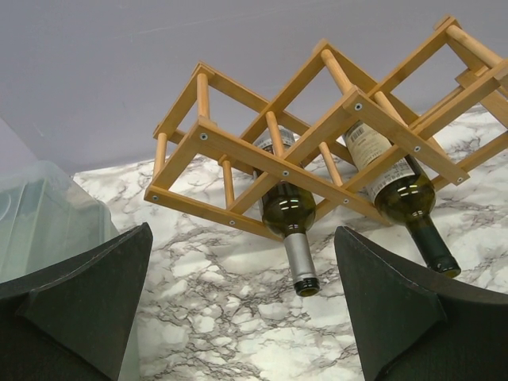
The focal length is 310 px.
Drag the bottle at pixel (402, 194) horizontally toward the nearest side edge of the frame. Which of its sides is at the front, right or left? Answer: Right.
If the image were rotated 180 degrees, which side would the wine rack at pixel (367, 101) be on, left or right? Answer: Left.
